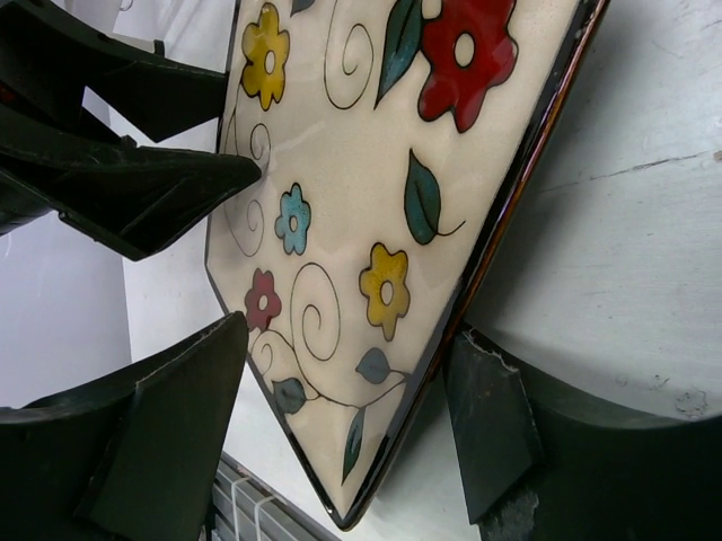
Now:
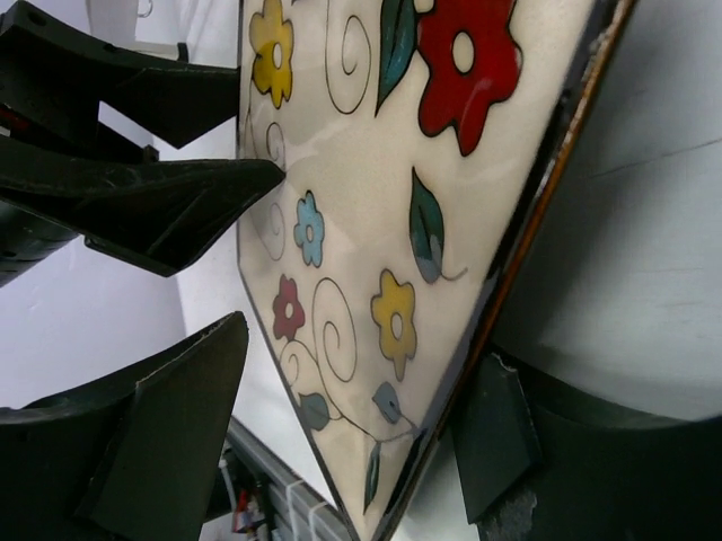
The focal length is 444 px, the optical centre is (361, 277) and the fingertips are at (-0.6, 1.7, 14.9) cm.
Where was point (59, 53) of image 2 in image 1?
[53, 37]
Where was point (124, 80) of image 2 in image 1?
[113, 70]
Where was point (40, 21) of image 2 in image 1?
[38, 3]
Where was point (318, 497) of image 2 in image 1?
[264, 492]
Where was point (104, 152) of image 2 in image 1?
[88, 137]
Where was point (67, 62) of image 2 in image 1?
[60, 46]
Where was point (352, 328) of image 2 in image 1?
[336, 306]
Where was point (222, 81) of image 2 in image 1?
[210, 83]
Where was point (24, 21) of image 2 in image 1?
[23, 1]
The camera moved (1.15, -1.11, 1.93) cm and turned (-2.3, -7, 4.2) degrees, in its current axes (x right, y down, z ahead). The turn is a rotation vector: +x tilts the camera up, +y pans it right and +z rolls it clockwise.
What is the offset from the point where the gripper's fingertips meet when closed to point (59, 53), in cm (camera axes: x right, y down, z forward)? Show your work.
Match in image 1: (53, 37)
Lens distortion: small
With the camera's turn undone = (53, 37) rotated by (2.3, 7, -4.2) degrees = (106, 53)
Disparity in x = 106 - 59 = 47 px
Pixels from centre = 106 - 361 = -255 px
Depth = (focal length * move right - pixels from centre * move ahead) / disparity = (444 * 1.15 - (-255) * 1.93) / 47 = (510.6 - (-492.15)) / 47 = 1002.75 / 47 = 21.3 cm
Right of the camera ≈ -14.7 cm
Down from the camera ≈ -10.9 cm
Offset = (right, down, depth) - fingertips = (-14.7, -10.9, 21.3) - (-0.6, 1.7, 14.9) = (-14.1, -12.6, 6.4) cm
Between the fingers? no
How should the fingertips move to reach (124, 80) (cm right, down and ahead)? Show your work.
Match in image 1: (113, 70)
Lens distortion: small
With the camera's turn undone = (113, 70) rotated by (2.3, 7, -4.2) degrees = (162, 77)
Disparity in x = 162 - 124 = 38 px
Pixels from centre = 162 - 361 = -199 px
Depth = (focal length * move right - pixels from centre * move ahead) / disparity = (444 * 1.15 - (-199) * 1.93) / 38 = (510.6 - (-384.07)) / 38 = 894.67 / 38 = 23.5 cm
Right of the camera ≈ -12.7 cm
Down from the camera ≈ -10.6 cm
Offset = (right, down, depth) - fingertips = (-12.7, -10.6, 23.5) - (-0.6, 1.7, 14.9) = (-12.1, -12.3, 8.6) cm
Between the fingers? no
